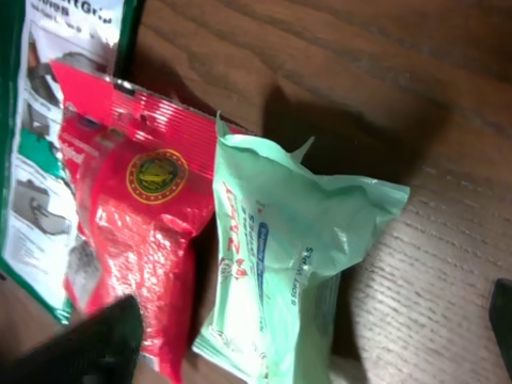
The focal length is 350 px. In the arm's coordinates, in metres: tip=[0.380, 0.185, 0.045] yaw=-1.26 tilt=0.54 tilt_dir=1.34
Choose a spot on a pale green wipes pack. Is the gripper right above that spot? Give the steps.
Pale green wipes pack: at (302, 219)
Spot straight below the gripper: (371, 254)
Gap right in the picture ≈ -0.011 m
Gap up in the picture ≈ 0.022 m
Picture right, in the arm's axes = (cos(yaw), sin(yaw)) = (cos(-1.26), sin(-1.26)) = (0.306, -0.952)
Picture up, in the arm's axes = (-sin(yaw), cos(yaw)) = (0.952, 0.306)
Move = gap right × picture right + gap up × picture up = -0.011 × (0.306, -0.952) + 0.022 × (0.952, 0.306) = (0.018, 0.017) m
Goal = tip + move = (0.380, 0.185) + (0.018, 0.017) = (0.398, 0.202) m
Length of the move = √(0.018² + 0.017²) = 0.025 m
Lined up (within 0.02 m)? 0.025 ≥ 0.02, so no
